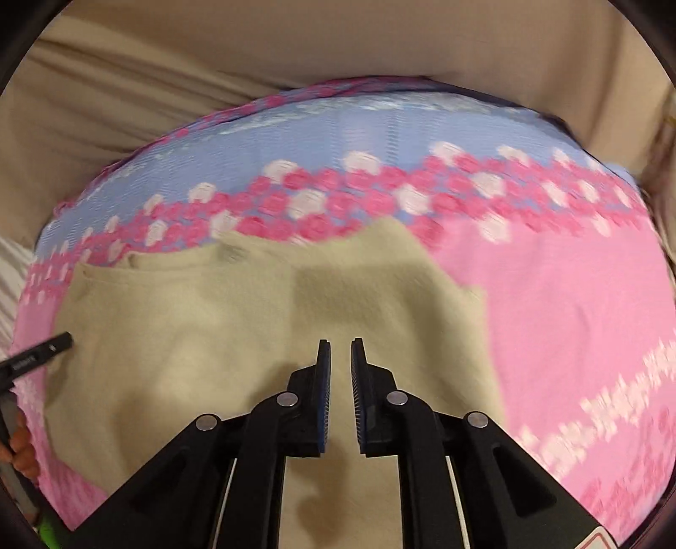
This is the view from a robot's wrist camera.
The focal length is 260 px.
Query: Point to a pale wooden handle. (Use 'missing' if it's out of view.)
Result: missing
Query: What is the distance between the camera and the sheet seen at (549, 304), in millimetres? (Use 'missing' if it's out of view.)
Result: 177mm.
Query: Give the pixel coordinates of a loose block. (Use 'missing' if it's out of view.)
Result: missing
